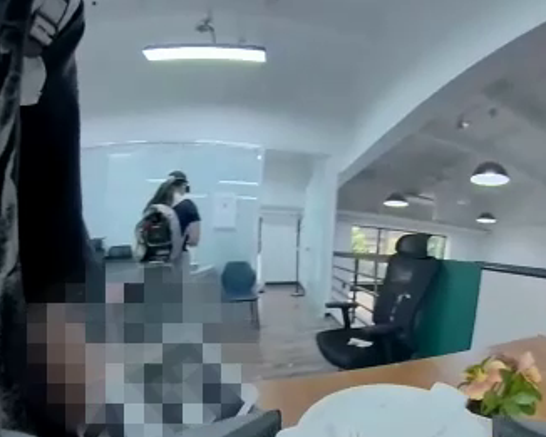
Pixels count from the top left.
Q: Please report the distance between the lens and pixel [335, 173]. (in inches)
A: 149.3 in
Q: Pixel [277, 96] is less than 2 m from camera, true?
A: no
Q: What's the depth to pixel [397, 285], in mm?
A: 1470 mm
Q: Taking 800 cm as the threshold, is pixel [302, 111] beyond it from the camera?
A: no
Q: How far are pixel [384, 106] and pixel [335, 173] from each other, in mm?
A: 1429 mm
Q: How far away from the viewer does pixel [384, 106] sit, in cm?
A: 247.1 cm
